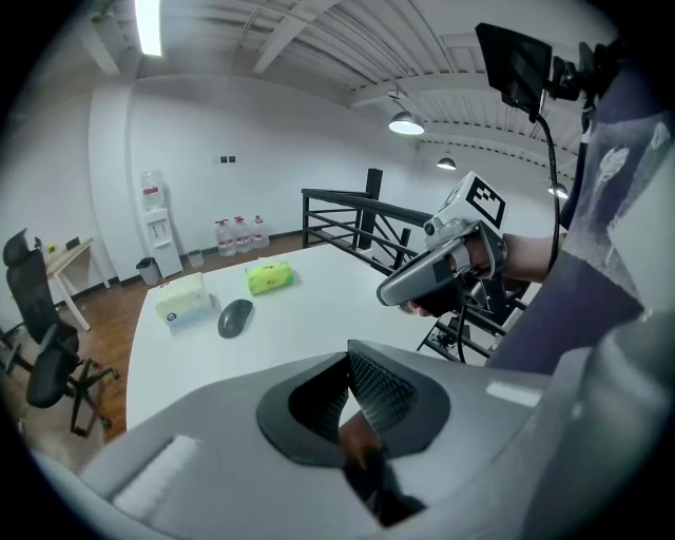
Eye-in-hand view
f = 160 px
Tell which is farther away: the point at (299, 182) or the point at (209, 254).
the point at (299, 182)
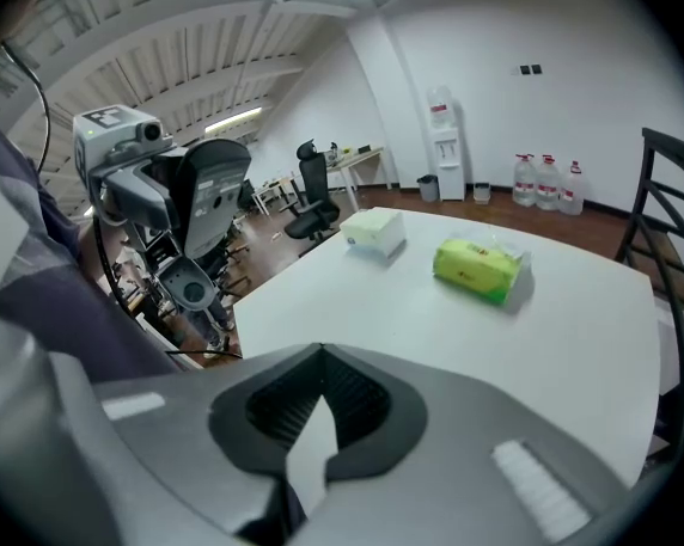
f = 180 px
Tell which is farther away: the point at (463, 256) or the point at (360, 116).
the point at (360, 116)
